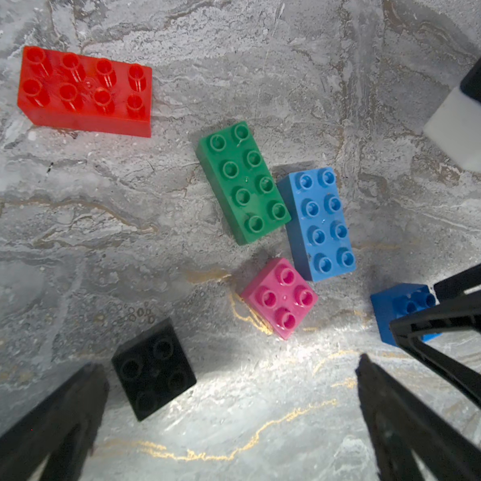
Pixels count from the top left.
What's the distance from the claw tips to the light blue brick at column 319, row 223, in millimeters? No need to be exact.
105
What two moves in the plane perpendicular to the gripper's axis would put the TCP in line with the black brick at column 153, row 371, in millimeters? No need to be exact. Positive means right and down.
[-38, 26]
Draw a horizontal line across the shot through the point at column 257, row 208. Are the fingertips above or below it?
below
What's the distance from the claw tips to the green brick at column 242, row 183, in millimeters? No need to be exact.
97
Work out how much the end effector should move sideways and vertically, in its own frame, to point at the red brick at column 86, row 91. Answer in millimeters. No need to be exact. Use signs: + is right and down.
[-78, -84]
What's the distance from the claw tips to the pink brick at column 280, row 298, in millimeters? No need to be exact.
65
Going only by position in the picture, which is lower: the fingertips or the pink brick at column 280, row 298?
the fingertips
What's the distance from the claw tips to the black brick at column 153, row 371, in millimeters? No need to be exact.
52
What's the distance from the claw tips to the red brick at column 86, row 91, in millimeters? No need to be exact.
151
